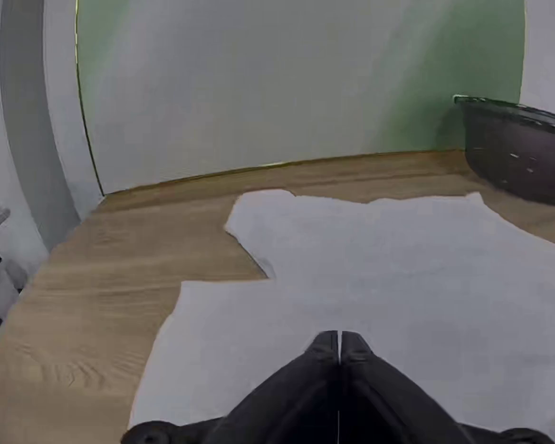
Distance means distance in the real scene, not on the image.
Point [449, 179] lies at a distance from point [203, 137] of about 49.9 cm.
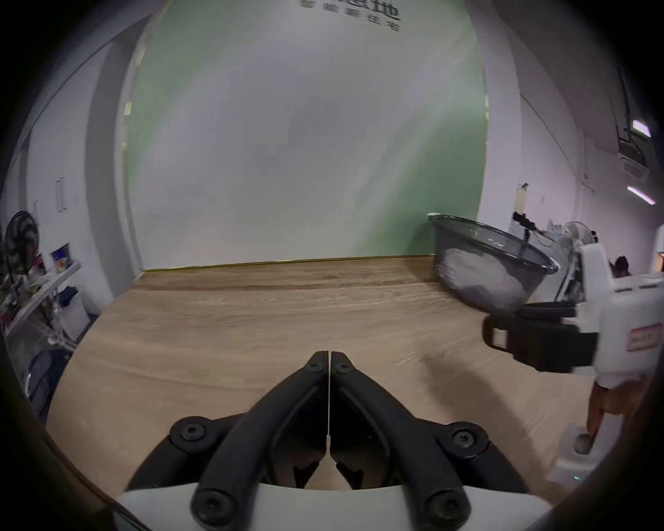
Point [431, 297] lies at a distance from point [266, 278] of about 37.4 cm.
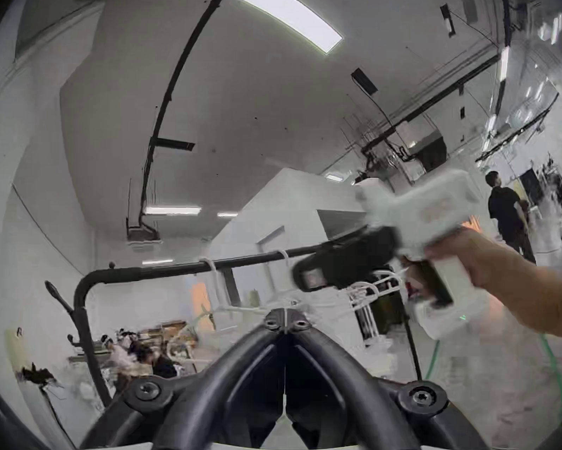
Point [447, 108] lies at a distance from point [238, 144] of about 618.3 cm.
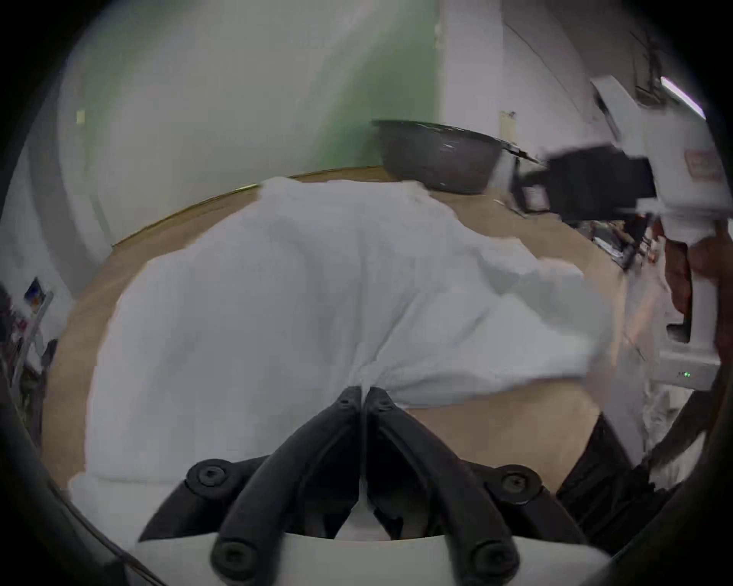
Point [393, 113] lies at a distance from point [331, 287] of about 70.5 cm.
